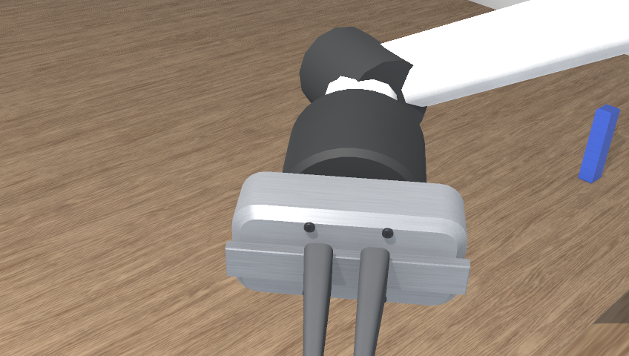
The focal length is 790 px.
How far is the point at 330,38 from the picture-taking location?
491mm

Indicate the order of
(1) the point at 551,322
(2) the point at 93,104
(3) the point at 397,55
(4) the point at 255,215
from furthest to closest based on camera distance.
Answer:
(2) the point at 93,104 → (1) the point at 551,322 → (3) the point at 397,55 → (4) the point at 255,215

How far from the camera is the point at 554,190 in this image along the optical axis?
93.05 inches

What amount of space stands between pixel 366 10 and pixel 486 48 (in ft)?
11.61

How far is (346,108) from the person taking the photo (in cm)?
39.4

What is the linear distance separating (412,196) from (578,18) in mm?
166

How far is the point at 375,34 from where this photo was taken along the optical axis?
3.57 m

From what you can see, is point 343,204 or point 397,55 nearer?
point 343,204

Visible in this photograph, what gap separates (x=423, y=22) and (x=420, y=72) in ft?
11.25

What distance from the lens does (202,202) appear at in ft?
7.04

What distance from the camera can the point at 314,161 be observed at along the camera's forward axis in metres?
0.37

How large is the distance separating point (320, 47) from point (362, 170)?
0.487ft

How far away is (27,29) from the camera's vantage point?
3271 mm

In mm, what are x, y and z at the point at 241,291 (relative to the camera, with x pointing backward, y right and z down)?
(-1811, -168, 261)

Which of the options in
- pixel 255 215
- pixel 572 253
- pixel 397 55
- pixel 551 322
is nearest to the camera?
pixel 255 215

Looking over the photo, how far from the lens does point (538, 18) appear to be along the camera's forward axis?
0.45 metres

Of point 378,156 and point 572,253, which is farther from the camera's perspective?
point 572,253

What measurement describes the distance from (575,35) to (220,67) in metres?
2.68

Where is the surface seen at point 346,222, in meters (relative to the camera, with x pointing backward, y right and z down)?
(-0.341, 0.014, 0.019)

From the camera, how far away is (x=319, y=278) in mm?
325

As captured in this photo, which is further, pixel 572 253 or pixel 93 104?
pixel 93 104

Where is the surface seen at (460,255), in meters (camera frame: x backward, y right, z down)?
(-0.347, 0.065, 0.034)

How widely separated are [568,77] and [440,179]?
3.900 ft
